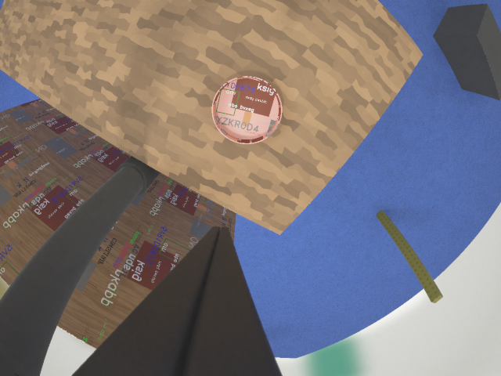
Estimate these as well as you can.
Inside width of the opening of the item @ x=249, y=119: 4.9 in
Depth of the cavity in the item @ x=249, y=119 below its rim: 0.8 in
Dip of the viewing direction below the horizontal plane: 60 deg
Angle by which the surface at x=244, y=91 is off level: 0 deg
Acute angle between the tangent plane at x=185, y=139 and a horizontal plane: 0 deg
